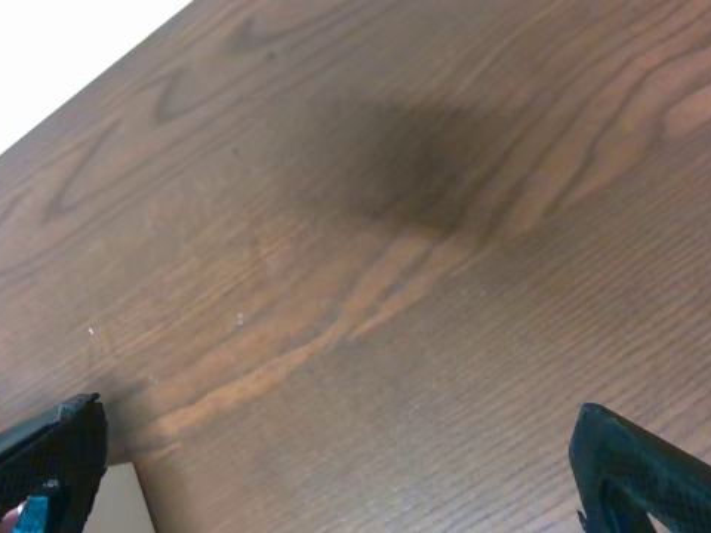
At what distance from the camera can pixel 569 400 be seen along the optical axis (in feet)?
0.877

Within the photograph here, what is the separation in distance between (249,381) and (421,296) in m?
0.129

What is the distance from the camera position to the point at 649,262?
273 millimetres

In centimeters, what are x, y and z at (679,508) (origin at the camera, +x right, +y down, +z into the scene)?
(4.5, 3.4, 6.9)

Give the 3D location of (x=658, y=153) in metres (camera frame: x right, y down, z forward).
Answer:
(0.176, -0.066, 0.286)

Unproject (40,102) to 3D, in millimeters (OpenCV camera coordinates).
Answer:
(-299, -155, 438)

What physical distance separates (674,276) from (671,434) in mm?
83

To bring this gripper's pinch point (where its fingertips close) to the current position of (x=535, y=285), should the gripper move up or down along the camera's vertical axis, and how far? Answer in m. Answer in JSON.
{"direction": "up", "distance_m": 0.024}

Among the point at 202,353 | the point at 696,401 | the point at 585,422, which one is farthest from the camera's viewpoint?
the point at 202,353

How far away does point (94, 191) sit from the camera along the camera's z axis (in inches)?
16.26

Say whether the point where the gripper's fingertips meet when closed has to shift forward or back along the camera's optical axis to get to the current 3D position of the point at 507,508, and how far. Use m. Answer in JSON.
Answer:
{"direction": "forward", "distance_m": 0.168}

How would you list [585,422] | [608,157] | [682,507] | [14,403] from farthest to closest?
[14,403], [608,157], [585,422], [682,507]

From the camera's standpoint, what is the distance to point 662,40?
0.302 metres

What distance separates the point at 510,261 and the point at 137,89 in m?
0.359

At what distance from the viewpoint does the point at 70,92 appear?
44.6 cm

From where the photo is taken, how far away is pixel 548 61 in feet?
1.050

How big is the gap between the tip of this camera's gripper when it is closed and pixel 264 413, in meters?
0.237

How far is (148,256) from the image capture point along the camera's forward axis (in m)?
0.377

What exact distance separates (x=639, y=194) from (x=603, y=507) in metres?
0.245

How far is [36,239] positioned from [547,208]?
1.392 feet

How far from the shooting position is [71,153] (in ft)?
1.424

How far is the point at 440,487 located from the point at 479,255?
5.44 inches

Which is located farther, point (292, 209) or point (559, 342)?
point (292, 209)

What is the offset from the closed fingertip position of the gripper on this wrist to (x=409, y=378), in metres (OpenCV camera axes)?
(0.037, 0.034, 0.200)

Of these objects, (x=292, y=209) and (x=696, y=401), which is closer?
(x=696, y=401)

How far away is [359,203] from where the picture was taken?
0.334 meters

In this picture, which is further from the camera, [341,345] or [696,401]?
[341,345]
